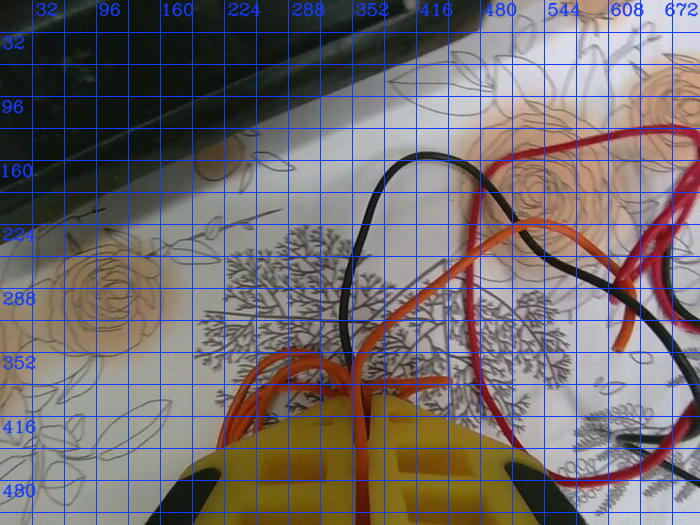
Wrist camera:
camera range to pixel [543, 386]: 10 cm
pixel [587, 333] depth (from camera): 10 cm
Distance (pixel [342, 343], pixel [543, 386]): 5 cm
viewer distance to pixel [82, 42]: 6 cm
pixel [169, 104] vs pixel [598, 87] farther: pixel [598, 87]
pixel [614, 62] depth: 11 cm
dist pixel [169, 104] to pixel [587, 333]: 10 cm
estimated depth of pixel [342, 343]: 10 cm
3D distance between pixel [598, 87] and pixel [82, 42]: 11 cm
